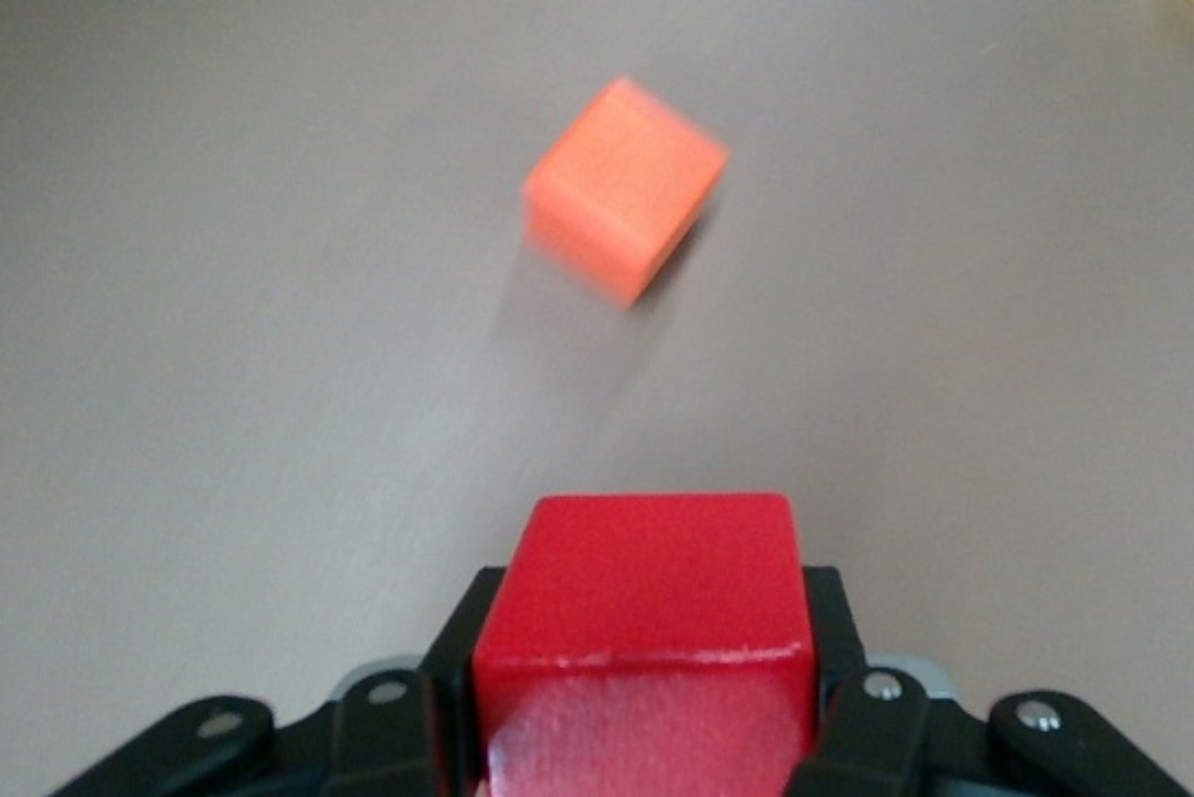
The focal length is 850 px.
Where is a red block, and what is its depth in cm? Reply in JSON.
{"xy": [646, 653], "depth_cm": 12.4}
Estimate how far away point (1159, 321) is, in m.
0.366
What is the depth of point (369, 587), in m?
0.269
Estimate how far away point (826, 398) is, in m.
0.322
